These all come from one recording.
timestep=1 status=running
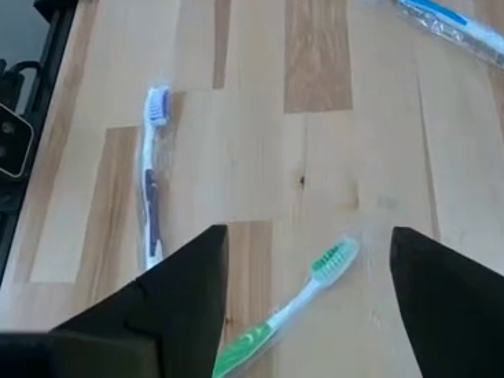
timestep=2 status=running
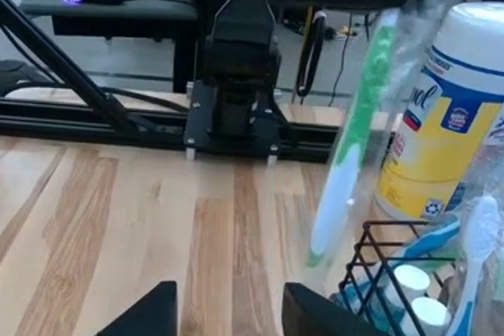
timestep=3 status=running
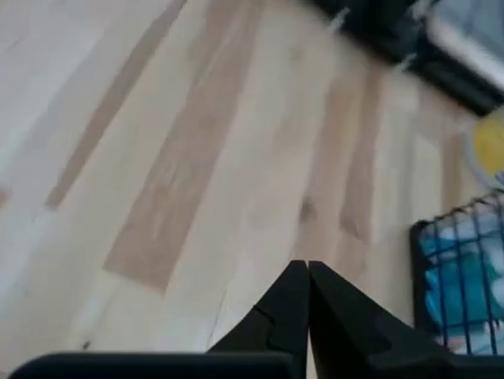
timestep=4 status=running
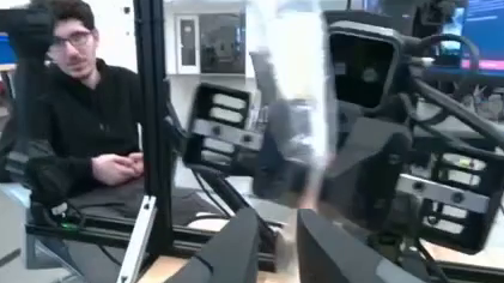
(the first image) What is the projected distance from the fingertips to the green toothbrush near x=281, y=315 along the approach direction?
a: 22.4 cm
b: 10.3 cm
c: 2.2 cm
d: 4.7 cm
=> b: 10.3 cm
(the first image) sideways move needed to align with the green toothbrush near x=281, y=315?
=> 0.4 cm to the left
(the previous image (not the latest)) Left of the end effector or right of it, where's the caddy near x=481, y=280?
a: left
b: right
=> b: right
